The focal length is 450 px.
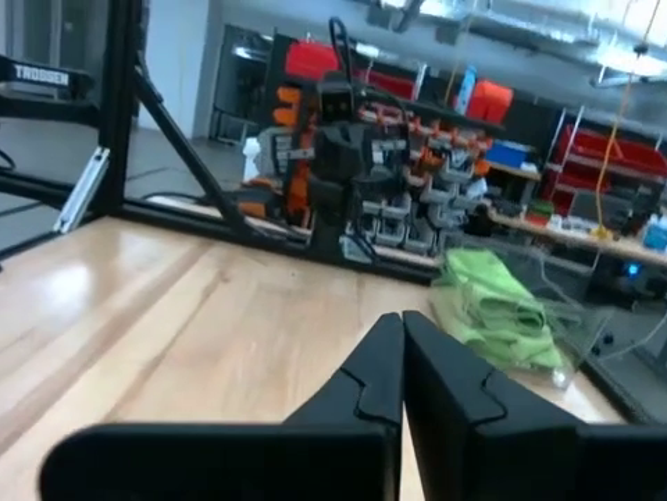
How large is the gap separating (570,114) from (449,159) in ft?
10.31

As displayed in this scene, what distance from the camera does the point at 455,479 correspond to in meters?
0.07

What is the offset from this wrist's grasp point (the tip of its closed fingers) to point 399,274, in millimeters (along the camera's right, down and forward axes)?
(97, 22, 658)

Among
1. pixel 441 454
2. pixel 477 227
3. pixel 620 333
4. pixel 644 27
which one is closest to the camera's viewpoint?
pixel 441 454

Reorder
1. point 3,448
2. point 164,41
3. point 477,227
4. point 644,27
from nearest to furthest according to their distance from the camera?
point 3,448
point 477,227
point 644,27
point 164,41

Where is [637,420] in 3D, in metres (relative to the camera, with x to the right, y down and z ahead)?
(0.329, 0.184, 0.466)

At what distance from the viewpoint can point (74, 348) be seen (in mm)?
401

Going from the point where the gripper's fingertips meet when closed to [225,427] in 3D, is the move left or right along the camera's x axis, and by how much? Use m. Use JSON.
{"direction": "left", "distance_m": 0.024}

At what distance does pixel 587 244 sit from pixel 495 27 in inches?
128.53

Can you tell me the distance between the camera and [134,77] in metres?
0.69

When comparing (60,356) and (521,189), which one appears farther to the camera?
(521,189)

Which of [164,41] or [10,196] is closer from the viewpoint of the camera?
[10,196]

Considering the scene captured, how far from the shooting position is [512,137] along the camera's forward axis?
477.5cm

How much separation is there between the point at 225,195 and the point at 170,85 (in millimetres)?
4826

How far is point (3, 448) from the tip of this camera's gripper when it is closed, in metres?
0.31

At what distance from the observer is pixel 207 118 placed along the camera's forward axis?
505.9 centimetres

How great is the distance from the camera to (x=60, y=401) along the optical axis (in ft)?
1.11

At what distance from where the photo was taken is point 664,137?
4552 millimetres

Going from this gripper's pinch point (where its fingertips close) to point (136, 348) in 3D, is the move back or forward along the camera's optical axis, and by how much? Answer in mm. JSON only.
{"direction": "forward", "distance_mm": 312}

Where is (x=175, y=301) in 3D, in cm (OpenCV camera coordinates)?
(-18.0, 5.8, 52.4)

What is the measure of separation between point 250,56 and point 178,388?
5.04 meters

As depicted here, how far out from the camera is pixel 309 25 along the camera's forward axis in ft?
15.57

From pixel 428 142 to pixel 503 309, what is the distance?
2.00 meters

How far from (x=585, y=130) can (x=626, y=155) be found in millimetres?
461

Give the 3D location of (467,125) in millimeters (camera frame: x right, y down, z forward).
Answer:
(693, -641, 2294)

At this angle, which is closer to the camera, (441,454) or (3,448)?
(441,454)

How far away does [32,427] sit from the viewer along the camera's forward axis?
1.018ft
